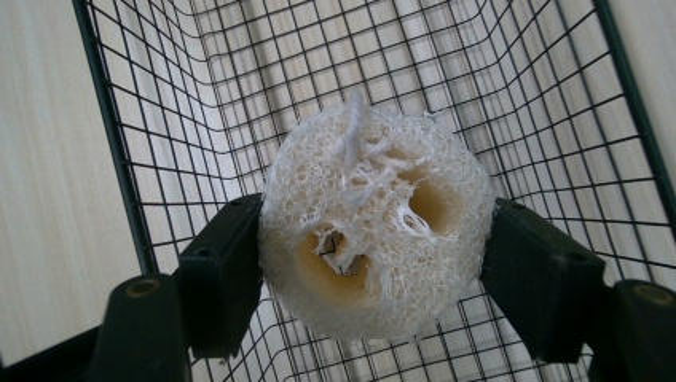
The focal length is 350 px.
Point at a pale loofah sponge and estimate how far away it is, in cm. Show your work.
Pixel: (377, 215)
Opposite edges: (337, 338), (408, 117)
Apparent size = √((408 − 337)² + (338 − 117)²) = 232 px
True size ≈ 5.0 cm
Depth = focal length × true size / apparent size = 350 × 5.0 / 232 = 7.5 cm
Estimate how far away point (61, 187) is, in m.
0.194
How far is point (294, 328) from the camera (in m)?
0.178
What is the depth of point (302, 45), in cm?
18.2
